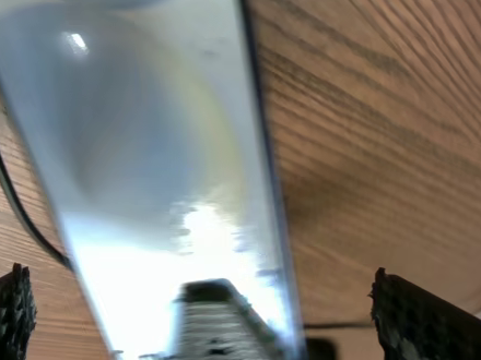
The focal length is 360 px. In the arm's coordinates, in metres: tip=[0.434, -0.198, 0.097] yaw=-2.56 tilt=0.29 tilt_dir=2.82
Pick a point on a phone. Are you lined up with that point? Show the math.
Phone: at (113, 42)
Going straight down, the gripper lands at: (166, 104)
Gap right in the image ≈ -0.021 m
Gap up in the image ≈ 0.034 m
Image right, in the arm's axes = (cos(yaw), sin(yaw)) = (cos(-2.56), sin(-2.56)) = (-0.836, -0.549)
Image up, in the arm's axes = (-sin(yaw), cos(yaw)) = (0.549, -0.836)
Move = gap right * image right + gap up * image up = -0.021 * (-0.836, -0.549) + 0.034 * (0.549, -0.836) = (0.036, -0.017) m
Goal = tip + move = (0.434, -0.198) + (0.036, -0.017) = (0.470, -0.215) m
Distance to move = sqrt(0.036^2 + (-0.017)^2) = 0.040 m
Lined up (within 0.02 m)? 0.040 >= 0.02, so no
